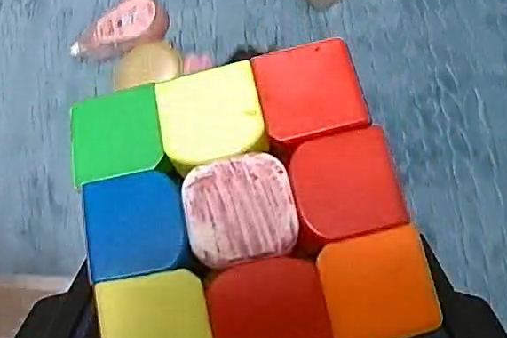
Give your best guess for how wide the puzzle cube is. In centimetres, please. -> 1.8
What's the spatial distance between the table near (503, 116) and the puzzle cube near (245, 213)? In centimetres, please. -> 26.6
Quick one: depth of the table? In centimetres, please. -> 30.8
